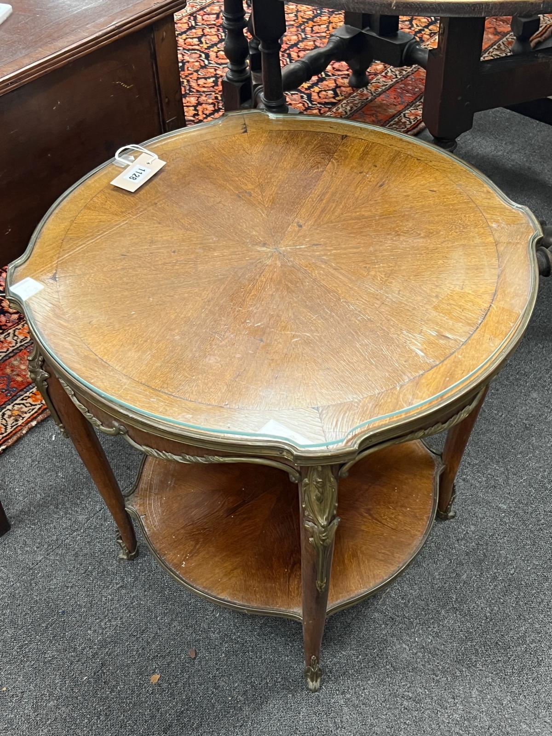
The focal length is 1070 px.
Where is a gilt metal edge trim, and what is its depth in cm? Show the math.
Location: (363, 436)
Opposite edges: (6, 281), (532, 307)
Span in pixels = √((532 − 6)² + (307 − 281)²) = 527 px
Real span ≈ 65.6 cm
Depth = focal length × real span / span in pixels = 1070 × 65.6 / 527 = 133.2 cm
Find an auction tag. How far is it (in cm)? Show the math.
Location: (138, 172)
Opposite edges: (117, 186), (160, 158)
Span in pixels = √((160 − 117)² + (186 − 158)²) = 51 px
Real span ≈ 7.5 cm
Depth = focal length × real span / span in pixels = 1070 × 7.5 / 51 = 157.4 cm
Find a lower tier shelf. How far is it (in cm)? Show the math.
Location: (263, 528)
Opposite edges: (144, 534), (434, 517)
Span in pixels = √((434 − 144)² + (534 − 517)²) = 290 px
Real span ≈ 45.0 cm
Depth = focal length × real span / span in pixels = 1070 × 45.0 / 290 = 166.0 cm
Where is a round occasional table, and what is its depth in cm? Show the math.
Location: (277, 349)
Opposite edges: (197, 592), (356, 123)
Span in pixels = √((356 − 197)² + (592 − 123)²) = 495 px
Real span ≈ 67.3 cm
Depth = focal length × real span / span in pixels = 1070 × 67.3 / 495 = 145.5 cm
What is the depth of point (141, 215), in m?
1.527
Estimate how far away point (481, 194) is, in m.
1.530
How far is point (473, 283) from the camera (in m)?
1.404
